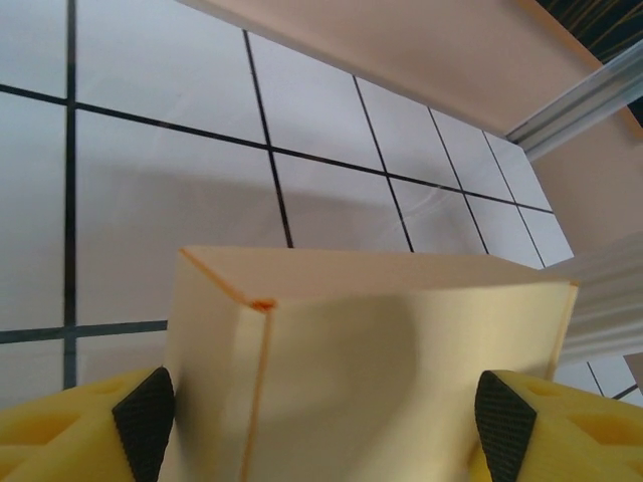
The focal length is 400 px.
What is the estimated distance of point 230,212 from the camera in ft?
0.643

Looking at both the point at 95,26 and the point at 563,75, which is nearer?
the point at 95,26

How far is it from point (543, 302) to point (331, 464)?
0.317 ft

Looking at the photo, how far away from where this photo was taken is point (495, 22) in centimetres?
36.0

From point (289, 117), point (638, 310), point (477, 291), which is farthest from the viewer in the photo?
point (289, 117)

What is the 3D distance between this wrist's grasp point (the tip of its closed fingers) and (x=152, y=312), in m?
0.090

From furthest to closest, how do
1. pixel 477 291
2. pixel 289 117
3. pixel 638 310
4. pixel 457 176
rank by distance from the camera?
pixel 457 176 → pixel 289 117 → pixel 638 310 → pixel 477 291

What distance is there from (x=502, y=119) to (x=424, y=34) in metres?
0.204

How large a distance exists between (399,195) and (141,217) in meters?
0.184

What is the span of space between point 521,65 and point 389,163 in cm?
24.2

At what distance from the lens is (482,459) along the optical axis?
0.133 m

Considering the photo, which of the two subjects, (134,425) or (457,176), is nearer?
(134,425)

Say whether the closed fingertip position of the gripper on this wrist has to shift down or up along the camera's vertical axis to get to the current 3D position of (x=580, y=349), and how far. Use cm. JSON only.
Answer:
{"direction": "down", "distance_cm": 2.5}

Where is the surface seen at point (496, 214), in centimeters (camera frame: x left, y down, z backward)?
(-16.8, -2.7, -37.6)

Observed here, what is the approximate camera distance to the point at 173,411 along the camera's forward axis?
0.308ft

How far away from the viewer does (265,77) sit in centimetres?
25.8

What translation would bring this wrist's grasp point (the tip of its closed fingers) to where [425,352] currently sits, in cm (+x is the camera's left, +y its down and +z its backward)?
(-2.6, -0.6, -0.8)

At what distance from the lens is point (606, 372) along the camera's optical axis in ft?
1.218

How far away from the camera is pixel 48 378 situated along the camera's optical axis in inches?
4.98

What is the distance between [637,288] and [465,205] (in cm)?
16.5

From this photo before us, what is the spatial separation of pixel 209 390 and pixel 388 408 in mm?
45

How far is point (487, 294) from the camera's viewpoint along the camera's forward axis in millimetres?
115

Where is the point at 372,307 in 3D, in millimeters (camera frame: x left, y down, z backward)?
(-11, 14, -86)

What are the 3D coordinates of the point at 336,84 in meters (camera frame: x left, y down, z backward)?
(-0.013, -0.122, -0.306)

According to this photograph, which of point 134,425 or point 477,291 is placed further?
point 477,291

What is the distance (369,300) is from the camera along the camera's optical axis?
85 millimetres

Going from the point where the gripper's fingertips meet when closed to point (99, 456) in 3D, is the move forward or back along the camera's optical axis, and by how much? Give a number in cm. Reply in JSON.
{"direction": "back", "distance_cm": 2.8}
